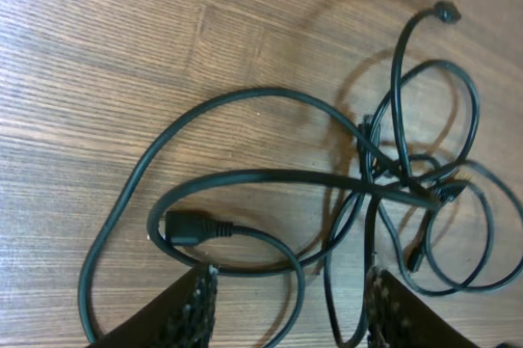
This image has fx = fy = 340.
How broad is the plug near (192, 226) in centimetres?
2.2
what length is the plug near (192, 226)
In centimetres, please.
4.4
